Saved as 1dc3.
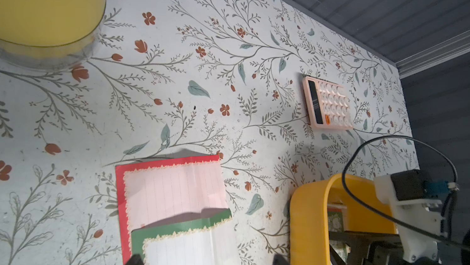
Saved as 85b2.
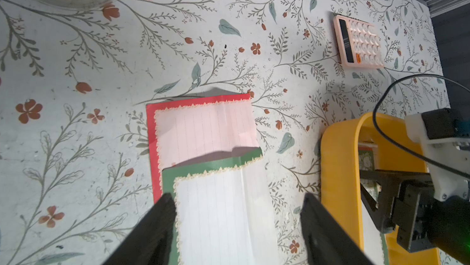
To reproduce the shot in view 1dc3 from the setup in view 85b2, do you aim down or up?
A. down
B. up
B
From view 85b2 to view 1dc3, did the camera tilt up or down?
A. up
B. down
A
